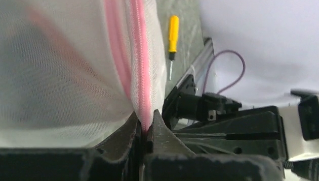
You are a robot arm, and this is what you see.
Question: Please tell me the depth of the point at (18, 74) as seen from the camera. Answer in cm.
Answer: 18.0 cm

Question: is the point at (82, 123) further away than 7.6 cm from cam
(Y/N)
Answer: Y

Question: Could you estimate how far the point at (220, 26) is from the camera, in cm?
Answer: 68.5 cm

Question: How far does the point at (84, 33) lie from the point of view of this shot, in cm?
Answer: 16.3 cm

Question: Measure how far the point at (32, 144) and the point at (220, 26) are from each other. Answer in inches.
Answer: 24.7 in

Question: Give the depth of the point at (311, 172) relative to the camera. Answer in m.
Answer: 0.268 m

